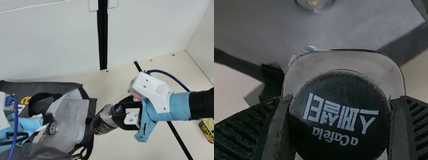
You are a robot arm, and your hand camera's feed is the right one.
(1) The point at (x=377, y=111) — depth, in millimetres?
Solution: Its depth is about 106 mm.
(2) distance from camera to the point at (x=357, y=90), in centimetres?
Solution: The depth is 10.7 cm.
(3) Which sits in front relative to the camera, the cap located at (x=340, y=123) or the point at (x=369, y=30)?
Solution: The cap located at (x=340, y=123), it seems.
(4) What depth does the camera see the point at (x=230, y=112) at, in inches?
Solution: The camera is 17.5 in from the point at (x=230, y=112).
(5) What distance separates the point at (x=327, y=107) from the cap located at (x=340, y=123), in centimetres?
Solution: Approximately 0.7 cm.
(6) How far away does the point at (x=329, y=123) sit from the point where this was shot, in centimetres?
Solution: Roughly 10.8 cm.
